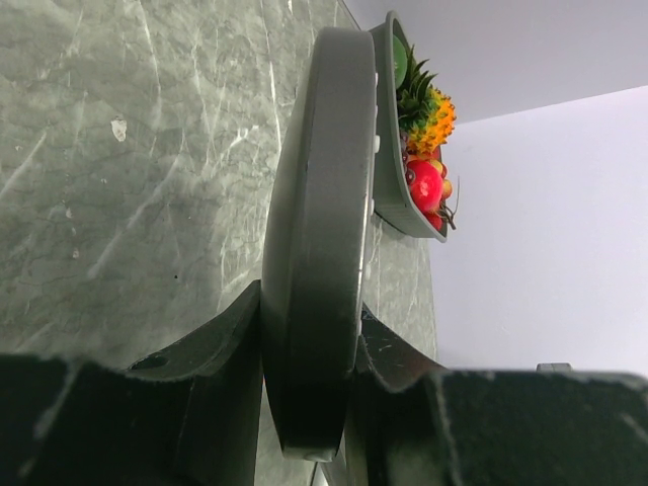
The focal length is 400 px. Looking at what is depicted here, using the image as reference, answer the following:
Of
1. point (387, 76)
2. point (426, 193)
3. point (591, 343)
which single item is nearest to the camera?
point (387, 76)

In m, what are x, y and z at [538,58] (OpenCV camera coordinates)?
(0.375, -0.326, 0.682)

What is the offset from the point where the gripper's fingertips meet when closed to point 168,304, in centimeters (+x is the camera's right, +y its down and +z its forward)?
(-7.0, 1.1, 4.6)

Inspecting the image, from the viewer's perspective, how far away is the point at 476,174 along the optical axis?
0.896 metres

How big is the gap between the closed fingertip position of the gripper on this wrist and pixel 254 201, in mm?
141

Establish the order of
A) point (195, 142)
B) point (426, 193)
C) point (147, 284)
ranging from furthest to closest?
point (426, 193)
point (195, 142)
point (147, 284)

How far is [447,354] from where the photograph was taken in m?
0.891

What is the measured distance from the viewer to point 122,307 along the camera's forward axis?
0.564 feet

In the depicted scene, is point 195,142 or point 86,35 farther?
point 195,142

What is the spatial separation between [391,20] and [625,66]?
1.783ft

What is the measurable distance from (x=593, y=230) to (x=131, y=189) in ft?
2.894

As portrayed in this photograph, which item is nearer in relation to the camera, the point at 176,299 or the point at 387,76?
the point at 176,299

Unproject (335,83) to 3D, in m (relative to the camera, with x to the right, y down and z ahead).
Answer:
(0.003, -0.032, 0.079)

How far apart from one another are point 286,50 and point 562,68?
61.9cm

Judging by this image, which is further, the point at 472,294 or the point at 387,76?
the point at 472,294

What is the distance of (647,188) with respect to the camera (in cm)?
76.2

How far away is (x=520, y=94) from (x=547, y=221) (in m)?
0.267

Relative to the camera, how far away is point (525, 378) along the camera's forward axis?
0.034m

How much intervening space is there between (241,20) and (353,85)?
0.251 m

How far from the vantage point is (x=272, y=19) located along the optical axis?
1.073 feet

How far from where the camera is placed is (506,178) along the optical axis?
2.849 ft

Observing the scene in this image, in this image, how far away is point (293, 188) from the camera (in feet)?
0.243

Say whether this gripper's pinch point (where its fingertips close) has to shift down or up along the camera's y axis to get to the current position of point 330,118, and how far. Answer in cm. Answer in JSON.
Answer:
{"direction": "up", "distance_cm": 4.2}

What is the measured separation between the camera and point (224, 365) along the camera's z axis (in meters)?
0.074

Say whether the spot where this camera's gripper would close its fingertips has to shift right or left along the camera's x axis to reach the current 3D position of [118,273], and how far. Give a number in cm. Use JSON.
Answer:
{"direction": "left", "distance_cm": 8.3}

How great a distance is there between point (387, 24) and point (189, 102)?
1.039 ft

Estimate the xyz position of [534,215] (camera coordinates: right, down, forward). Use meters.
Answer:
(0.451, -0.065, 0.840)
